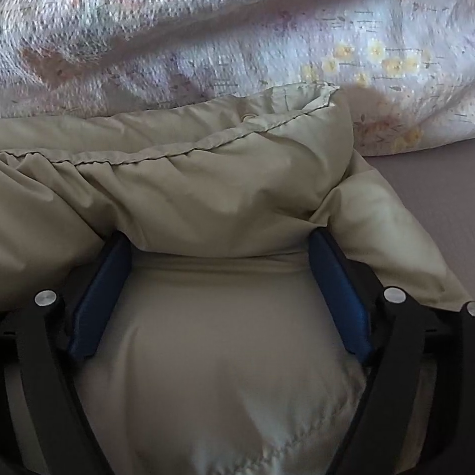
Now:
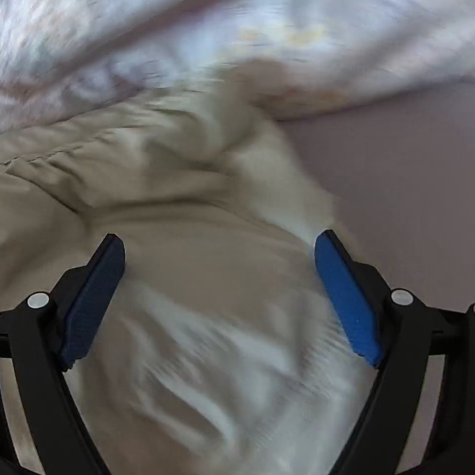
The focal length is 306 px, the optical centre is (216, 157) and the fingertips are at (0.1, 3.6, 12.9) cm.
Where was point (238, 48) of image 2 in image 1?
[330, 65]
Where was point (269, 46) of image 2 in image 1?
[363, 67]
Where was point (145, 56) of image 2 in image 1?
[217, 56]
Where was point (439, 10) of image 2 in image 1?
out of view
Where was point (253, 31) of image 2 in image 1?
[346, 48]
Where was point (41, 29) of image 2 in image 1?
out of view
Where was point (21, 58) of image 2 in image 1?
[67, 21]
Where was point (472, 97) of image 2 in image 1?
out of view
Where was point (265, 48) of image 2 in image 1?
[358, 69]
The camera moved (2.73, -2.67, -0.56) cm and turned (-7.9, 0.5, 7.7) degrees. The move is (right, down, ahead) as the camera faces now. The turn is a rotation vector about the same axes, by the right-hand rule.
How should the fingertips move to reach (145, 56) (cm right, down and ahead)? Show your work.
In image 1: (217, 56)
Lens distortion: small
Corrected for the turn = (217, 56) rotated by (7.9, -0.5, -7.7) degrees = (197, 8)
Disparity in x = 197 - 145 = 52 px
Pixels from centre = 197 - 216 = -19 px
Depth = (focal length · move right - pixels from centre · move ahead) / disparity = (306 · 2.73 - (-19) · (-0.56)) / 52 = (835.38 - 10.64) / 52 = 824.74 / 52 = 15.9 cm
Right of the camera ≈ -3.9 cm
Down from the camera ≈ -5.6 cm
Offset = (right, down, depth) - fingertips = (-3.9, -5.6, 15.9) - (0.1, 3.6, 12.9) = (-4.0, -9.2, 3.0) cm
Between the fingers? no
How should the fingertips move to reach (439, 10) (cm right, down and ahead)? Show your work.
In image 1: out of view, so can't triangulate
Depth by eye ≈ 14.4 cm
Right of the camera ≈ 14.7 cm
Down from the camera ≈ -9.7 cm
Offset = (right, down, depth) - fingertips = (14.7, -9.7, 14.4) - (0.1, 3.6, 12.9) = (14.6, -13.3, 1.5) cm
Between the fingers? no
